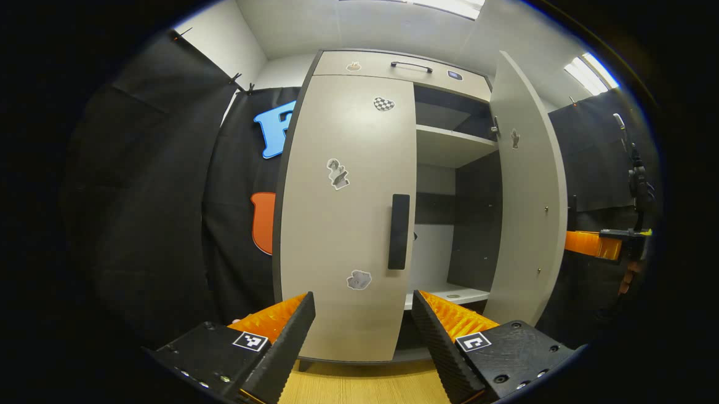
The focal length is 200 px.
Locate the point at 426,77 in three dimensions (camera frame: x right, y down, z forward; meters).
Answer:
(0.161, -0.360, 0.383)

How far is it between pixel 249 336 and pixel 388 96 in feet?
1.524

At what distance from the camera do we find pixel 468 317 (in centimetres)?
8.4

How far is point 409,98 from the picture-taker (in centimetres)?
37.0

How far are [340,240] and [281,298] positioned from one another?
178 mm

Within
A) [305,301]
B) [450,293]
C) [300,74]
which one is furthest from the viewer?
[300,74]

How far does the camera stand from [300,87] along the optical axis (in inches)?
32.11

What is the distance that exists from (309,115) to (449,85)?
363mm

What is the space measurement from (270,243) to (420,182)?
61.8 cm

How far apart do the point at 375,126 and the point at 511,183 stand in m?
0.325

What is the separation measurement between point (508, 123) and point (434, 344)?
0.492 metres

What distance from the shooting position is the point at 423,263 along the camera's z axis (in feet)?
2.068

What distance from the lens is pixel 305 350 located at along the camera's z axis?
0.983ft

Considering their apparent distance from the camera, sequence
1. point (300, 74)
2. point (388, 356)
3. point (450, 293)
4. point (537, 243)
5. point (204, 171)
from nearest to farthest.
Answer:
point (537, 243) < point (388, 356) < point (450, 293) < point (204, 171) < point (300, 74)

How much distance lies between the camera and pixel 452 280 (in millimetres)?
584

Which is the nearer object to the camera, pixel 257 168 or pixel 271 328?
pixel 271 328

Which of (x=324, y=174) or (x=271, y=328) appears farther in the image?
(x=324, y=174)

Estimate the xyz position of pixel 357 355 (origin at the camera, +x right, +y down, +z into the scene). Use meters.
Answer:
(-0.011, 0.385, 0.309)

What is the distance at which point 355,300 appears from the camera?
32.2 cm

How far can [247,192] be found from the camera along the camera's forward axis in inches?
28.06

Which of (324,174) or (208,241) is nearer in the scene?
(324,174)

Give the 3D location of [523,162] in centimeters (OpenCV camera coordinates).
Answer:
(33.3, -9.9, 29.2)

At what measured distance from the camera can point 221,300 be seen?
0.615m
